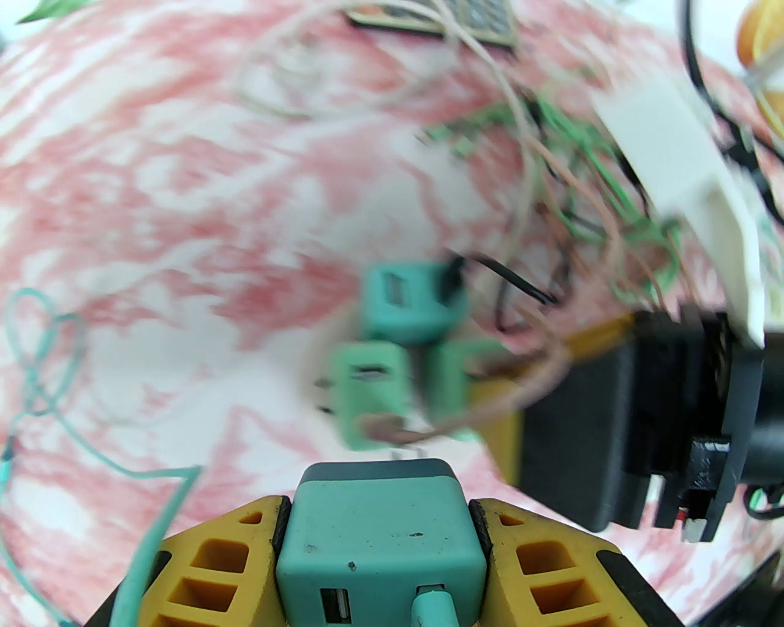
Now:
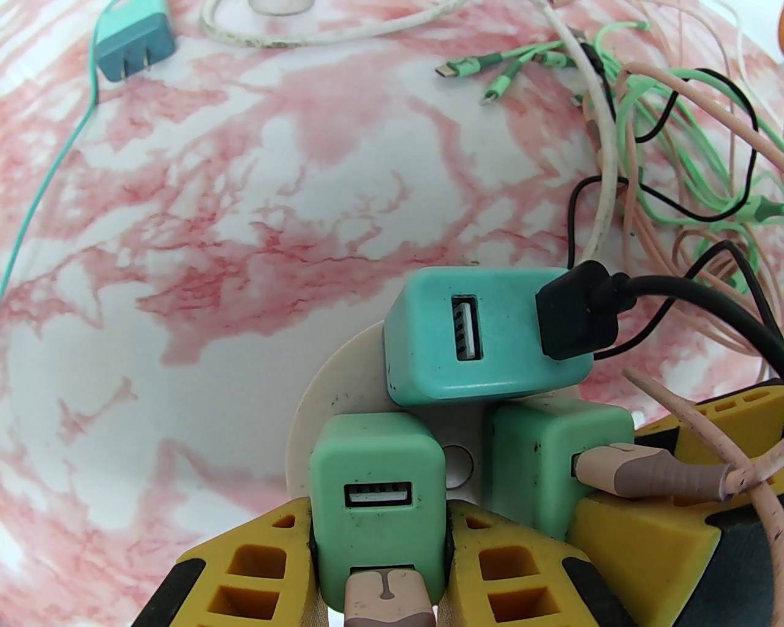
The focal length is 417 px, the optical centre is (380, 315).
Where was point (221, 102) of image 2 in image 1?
[260, 162]
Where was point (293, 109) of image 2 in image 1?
[315, 169]
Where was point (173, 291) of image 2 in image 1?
[238, 300]
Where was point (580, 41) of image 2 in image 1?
[526, 99]
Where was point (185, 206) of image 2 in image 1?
[242, 240]
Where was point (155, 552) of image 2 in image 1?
[222, 494]
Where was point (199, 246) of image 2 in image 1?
[256, 269]
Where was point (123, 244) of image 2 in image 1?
[194, 267]
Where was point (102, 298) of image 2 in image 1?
[180, 306]
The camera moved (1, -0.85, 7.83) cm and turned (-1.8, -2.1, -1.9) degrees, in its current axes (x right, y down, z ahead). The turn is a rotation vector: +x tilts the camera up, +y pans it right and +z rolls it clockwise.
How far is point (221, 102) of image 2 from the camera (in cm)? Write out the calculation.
Match in image 1: (260, 162)
Lens distortion: too large to triangulate
Estimated depth ≈ 15.8 cm
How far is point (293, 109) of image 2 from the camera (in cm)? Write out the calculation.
Match in image 1: (315, 169)
Lens distortion: too large to triangulate
Estimated depth ≈ 16.0 cm
